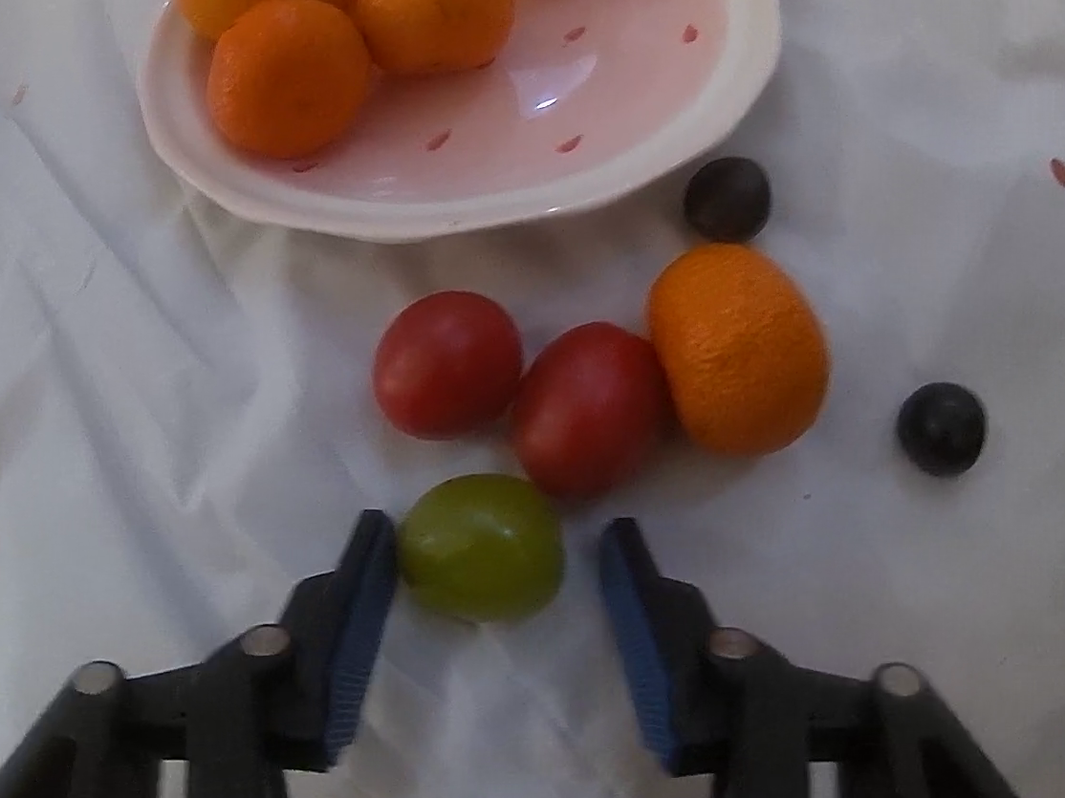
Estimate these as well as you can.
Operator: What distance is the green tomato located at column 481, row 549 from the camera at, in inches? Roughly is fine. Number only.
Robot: 4
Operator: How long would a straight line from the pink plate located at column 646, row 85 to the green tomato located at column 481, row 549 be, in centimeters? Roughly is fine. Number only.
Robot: 13
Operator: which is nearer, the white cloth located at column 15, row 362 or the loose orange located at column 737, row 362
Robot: loose orange
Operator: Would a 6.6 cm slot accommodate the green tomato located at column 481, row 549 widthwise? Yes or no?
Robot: Yes
